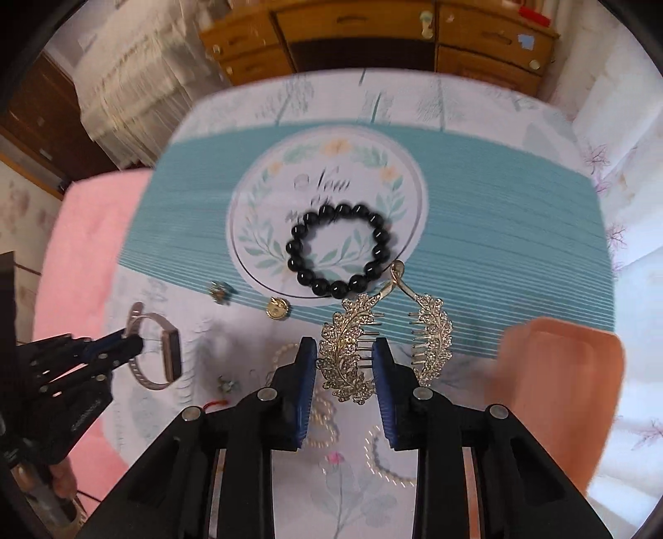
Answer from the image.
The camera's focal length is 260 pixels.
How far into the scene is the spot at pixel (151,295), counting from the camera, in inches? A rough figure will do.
10 inches
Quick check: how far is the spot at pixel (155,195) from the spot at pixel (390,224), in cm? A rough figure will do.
35 centimetres
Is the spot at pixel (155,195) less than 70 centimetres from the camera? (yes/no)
Yes
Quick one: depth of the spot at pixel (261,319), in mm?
212 millimetres
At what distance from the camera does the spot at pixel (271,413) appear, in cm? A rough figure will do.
7 centimetres
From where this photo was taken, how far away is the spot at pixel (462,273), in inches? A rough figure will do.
8 inches
